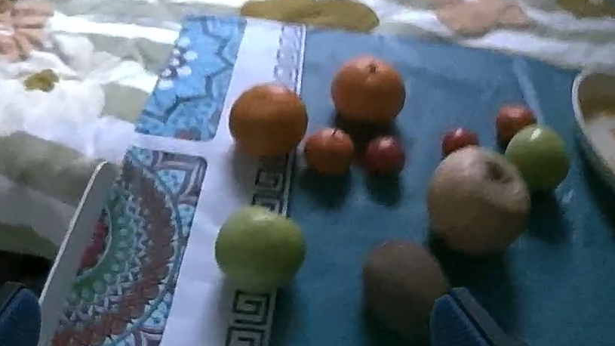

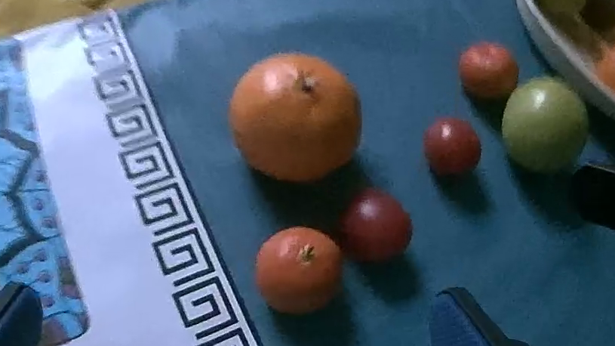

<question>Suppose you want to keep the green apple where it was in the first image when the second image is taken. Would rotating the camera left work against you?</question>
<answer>yes</answer>
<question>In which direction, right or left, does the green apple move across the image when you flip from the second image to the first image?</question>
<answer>left</answer>
